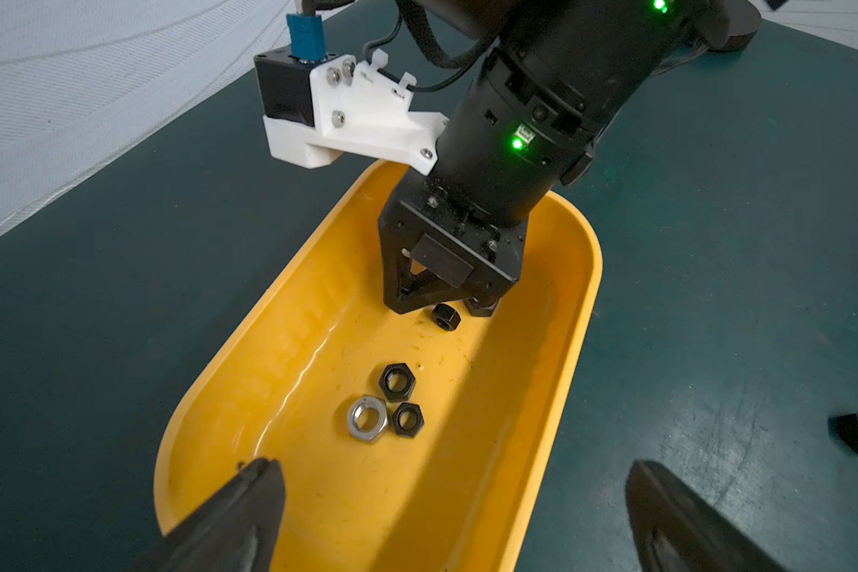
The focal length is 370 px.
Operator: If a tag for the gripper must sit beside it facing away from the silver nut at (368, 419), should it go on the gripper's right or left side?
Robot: right
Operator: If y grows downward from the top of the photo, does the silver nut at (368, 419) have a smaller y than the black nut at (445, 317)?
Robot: no
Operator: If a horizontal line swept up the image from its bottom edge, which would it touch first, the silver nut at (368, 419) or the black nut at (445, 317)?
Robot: the silver nut
